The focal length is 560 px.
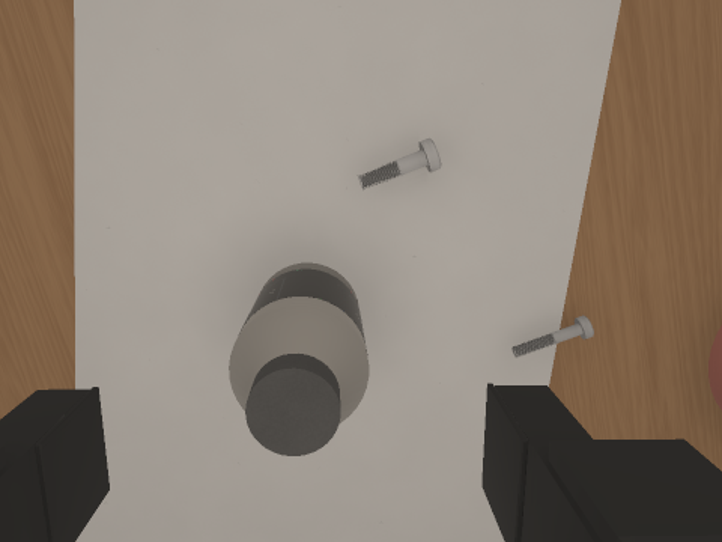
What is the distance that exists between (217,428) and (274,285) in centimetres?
9.9

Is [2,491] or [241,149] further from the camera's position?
[241,149]

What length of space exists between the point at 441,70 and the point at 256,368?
16.3 centimetres

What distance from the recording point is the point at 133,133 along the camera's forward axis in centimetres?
25.9

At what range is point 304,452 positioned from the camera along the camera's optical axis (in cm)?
17.8

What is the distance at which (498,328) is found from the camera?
28.9cm

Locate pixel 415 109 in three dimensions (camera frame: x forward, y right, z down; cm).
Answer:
(26.4, 2.6, -7.6)

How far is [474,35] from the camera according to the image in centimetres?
25.8

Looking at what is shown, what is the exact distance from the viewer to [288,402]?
6.86 inches

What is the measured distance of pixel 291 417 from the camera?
175 millimetres

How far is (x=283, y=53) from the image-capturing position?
0.838 ft

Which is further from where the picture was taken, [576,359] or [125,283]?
[576,359]

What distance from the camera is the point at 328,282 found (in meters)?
0.25

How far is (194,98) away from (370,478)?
0.704 feet

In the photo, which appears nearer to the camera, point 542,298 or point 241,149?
point 241,149

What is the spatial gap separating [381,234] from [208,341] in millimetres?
103

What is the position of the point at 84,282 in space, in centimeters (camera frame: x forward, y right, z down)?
(27.3, -13.7, 0.6)
